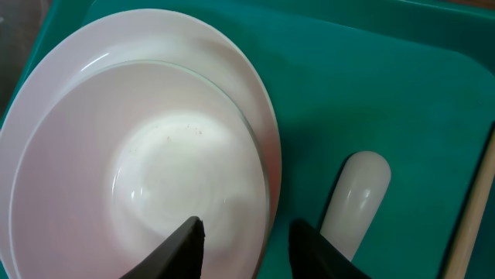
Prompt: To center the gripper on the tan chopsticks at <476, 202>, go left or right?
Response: Right.

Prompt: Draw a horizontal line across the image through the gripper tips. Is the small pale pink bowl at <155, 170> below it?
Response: No.

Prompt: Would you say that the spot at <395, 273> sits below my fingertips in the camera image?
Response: Yes.

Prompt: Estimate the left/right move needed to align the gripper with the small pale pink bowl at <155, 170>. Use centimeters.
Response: Left by 5.4 centimeters.

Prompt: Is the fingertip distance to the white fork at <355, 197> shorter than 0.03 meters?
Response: No.

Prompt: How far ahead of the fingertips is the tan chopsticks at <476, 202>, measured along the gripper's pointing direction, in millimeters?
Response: 20 millimeters.

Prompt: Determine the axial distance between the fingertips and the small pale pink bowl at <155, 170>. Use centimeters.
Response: 5.6 centimeters.

